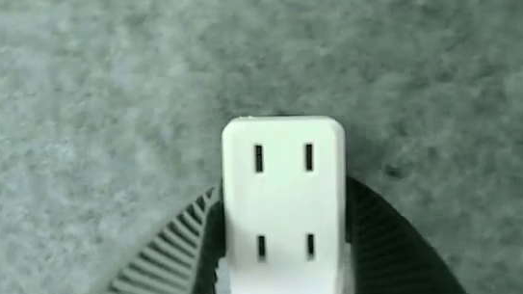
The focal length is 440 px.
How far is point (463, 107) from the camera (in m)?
0.110
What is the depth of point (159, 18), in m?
0.104
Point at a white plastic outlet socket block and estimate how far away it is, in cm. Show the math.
Position in the image: (283, 162)
Endpoints: (226, 225), (344, 225)
Apparent size = 344 - 226 = 118 px
Real size ≈ 2.7 cm
Depth = focal length × real size / apparent size = 440 × 2.7 / 118 = 10.1 cm
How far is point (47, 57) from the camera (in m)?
0.107
